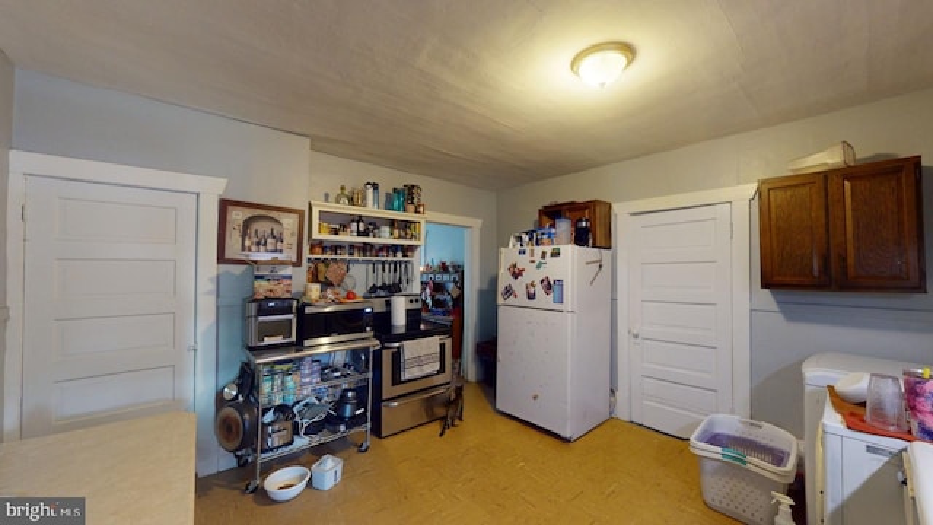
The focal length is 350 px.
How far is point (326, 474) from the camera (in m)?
2.221
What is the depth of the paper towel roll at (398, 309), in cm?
323.0
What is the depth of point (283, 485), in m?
2.187
